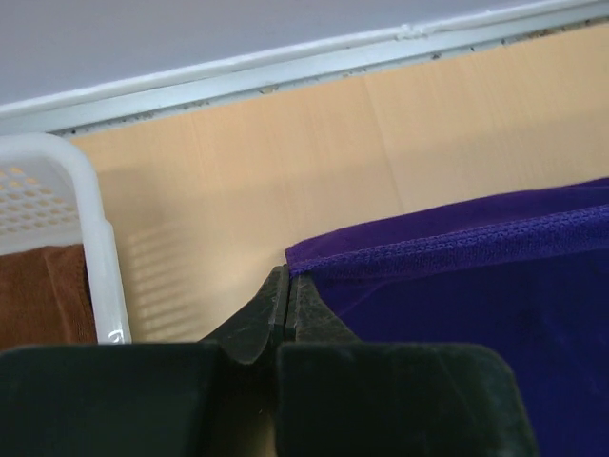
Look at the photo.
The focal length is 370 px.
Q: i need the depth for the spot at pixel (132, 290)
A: 0.311 m.
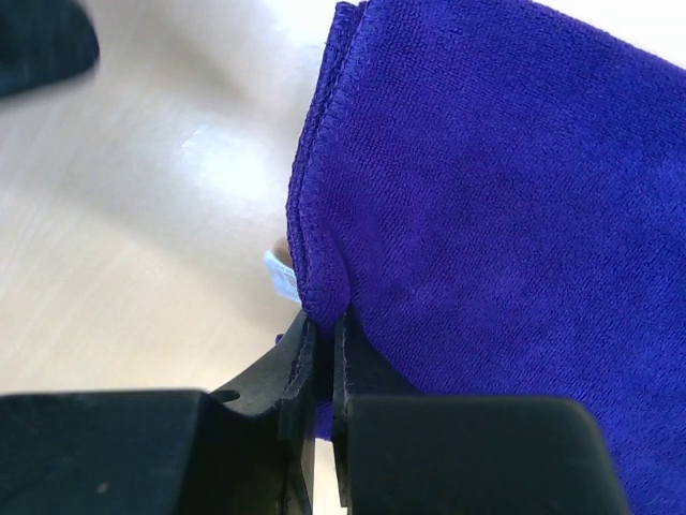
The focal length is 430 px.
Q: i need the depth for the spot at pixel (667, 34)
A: 0.126 m.
